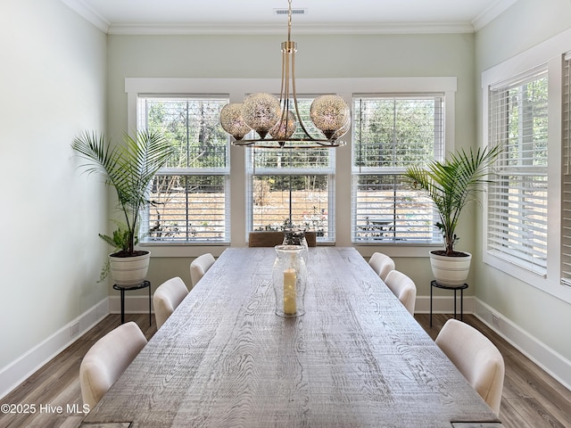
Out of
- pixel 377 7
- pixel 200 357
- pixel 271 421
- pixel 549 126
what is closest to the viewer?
pixel 271 421

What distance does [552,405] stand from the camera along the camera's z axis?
2.60m

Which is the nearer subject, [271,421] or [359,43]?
[271,421]

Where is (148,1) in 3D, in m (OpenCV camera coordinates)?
(-1.15, -1.78, 3.69)

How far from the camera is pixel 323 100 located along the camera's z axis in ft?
7.92

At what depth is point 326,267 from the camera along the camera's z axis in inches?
114

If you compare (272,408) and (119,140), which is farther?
(119,140)

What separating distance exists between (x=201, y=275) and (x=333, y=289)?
0.96 m

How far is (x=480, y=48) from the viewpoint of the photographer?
13.6 ft

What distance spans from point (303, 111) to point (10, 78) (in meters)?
2.47

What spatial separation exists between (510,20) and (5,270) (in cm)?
417

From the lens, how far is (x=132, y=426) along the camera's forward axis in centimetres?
104

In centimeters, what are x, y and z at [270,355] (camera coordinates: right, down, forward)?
(-5, 46, 144)

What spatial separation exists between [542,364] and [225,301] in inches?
96.2

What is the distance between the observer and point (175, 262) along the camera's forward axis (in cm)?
443

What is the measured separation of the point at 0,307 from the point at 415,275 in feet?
11.5

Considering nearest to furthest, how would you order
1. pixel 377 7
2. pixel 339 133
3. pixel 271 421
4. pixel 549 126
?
pixel 271 421 → pixel 339 133 → pixel 549 126 → pixel 377 7

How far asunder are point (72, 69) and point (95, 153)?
0.72m

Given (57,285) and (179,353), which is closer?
(179,353)

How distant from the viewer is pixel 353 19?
13.4 feet

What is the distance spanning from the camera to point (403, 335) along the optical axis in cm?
163

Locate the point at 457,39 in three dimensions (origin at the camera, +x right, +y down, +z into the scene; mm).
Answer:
(1664, -1690, 4270)

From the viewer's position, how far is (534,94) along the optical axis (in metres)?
3.33
